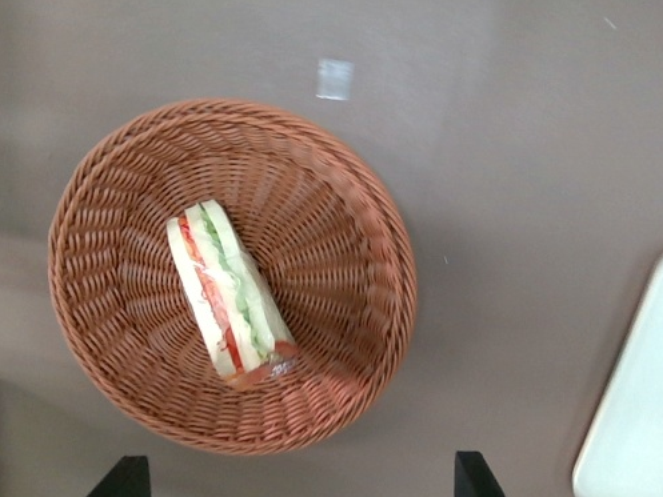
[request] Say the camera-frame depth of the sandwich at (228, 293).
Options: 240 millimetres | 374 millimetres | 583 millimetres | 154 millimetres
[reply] 374 millimetres
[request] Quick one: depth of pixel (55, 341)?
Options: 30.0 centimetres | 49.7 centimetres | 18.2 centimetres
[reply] 49.7 centimetres
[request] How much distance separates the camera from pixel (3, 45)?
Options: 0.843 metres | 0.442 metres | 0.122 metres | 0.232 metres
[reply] 0.442 metres
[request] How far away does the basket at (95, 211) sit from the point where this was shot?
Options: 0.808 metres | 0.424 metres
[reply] 0.424 metres
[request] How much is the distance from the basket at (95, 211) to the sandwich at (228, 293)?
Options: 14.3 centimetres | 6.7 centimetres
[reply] 14.3 centimetres
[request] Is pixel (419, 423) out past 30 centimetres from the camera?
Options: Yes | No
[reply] Yes
